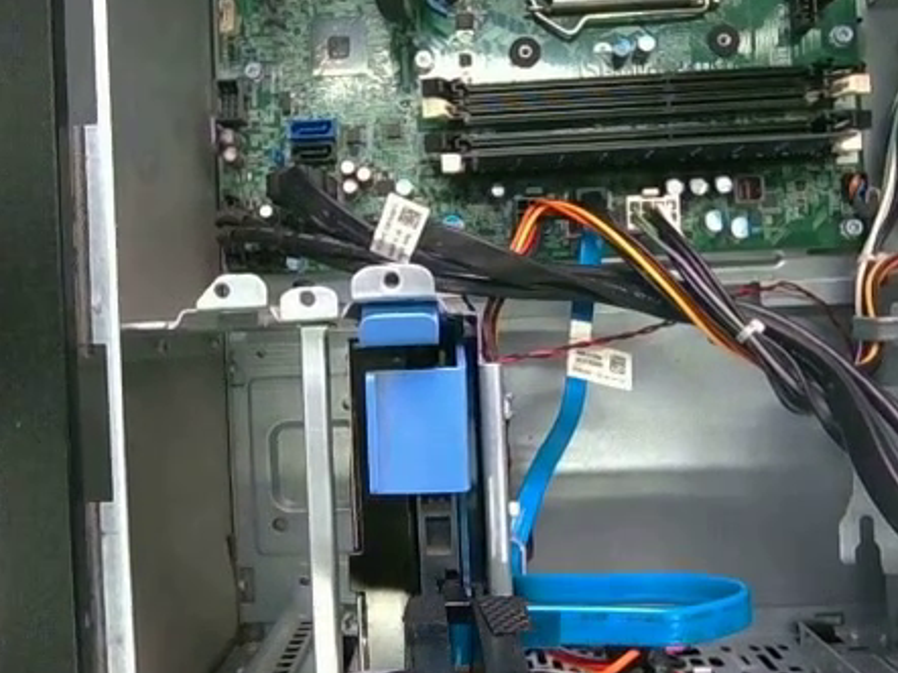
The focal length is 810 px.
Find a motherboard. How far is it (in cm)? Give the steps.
Pixel: (476, 19)
Edges: (216, 38), (858, 38)
Apparent span = 858 - 216 = 642 px
Actual span ≈ 24.7 cm
Depth = focal length · actual span / apparent span = 810 · 24.7 / 642 = 31.2 cm
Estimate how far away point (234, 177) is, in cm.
31.6
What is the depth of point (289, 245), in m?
0.265
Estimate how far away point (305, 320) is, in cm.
17.3
